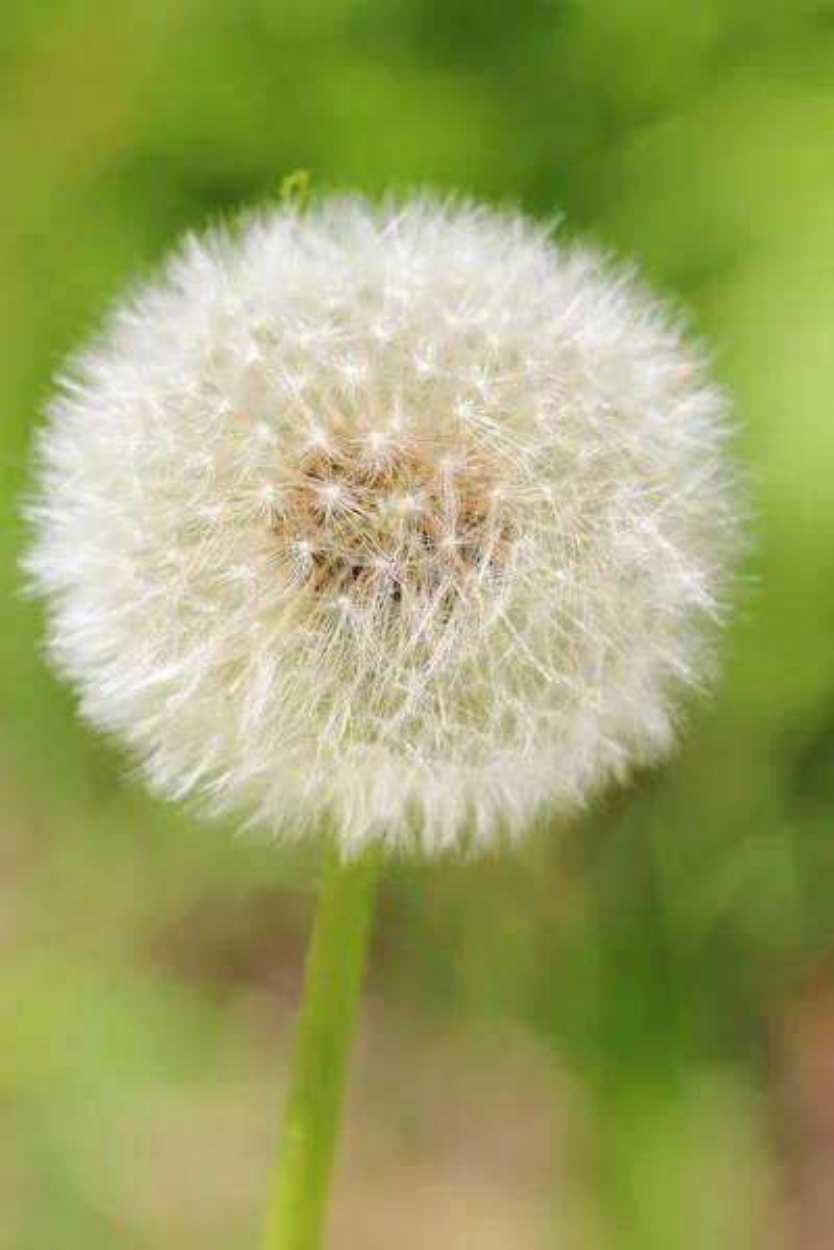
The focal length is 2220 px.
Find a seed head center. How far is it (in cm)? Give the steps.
Pixel: (388, 519)
Endpoints: (274, 517), (507, 521)
Apparent size = √((507 - 274)² + (521 - 517)²) = 233 px
Actual size ≈ 1.5 cm
Distance from the camera = focal length · actual size / apparent size = 2220 · 1.5 / 233 = 14.3 cm
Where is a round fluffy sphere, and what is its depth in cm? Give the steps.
Pixel: (384, 523)
Endpoints: (34, 523), (734, 523)
Apparent size = 734 - 34 = 700 px
Actual size ≈ 4.5 cm
Distance from the camera = focal length · actual size / apparent size = 2220 · 4.5 / 700 = 14.3 cm
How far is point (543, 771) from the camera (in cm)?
13.8
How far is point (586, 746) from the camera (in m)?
0.140
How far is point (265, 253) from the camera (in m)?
0.156
